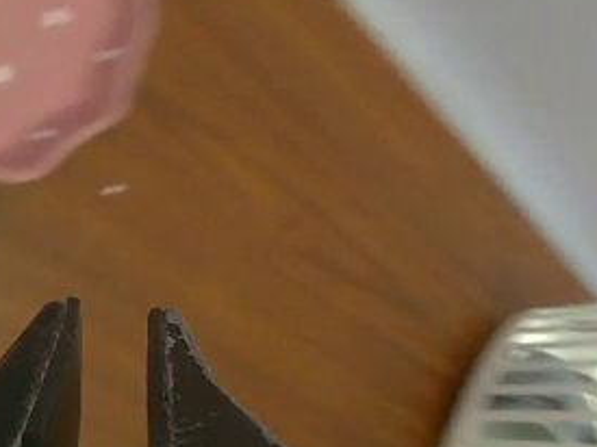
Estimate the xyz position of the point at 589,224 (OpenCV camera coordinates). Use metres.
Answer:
(0.246, 0.000, 0.775)

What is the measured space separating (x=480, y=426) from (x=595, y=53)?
25.4cm

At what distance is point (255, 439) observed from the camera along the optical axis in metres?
0.090

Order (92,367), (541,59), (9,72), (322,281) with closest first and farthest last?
1. (9,72)
2. (92,367)
3. (322,281)
4. (541,59)

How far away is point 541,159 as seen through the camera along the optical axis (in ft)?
2.307

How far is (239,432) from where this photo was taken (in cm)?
9.1

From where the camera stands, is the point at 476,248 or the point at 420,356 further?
the point at 476,248

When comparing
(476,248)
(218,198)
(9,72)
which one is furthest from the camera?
(476,248)

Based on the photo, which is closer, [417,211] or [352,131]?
[352,131]

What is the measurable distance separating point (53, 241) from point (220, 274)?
0.102 meters

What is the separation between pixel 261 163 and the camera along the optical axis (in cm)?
45.3

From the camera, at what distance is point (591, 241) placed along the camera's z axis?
2.610 ft

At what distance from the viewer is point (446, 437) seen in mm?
574

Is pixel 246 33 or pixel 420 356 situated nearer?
pixel 246 33

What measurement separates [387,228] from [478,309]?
0.417ft

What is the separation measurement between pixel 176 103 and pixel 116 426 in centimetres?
15.4

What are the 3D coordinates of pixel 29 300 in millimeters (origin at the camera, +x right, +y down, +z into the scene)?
(-107, 31, 326)

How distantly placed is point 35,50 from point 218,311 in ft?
0.515

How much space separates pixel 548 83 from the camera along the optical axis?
0.623 m

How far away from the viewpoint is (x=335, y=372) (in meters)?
0.488

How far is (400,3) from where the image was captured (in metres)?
0.567

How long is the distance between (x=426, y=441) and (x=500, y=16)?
277 mm

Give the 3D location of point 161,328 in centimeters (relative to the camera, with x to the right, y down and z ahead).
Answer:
(-2.2, 1.7, 13.3)
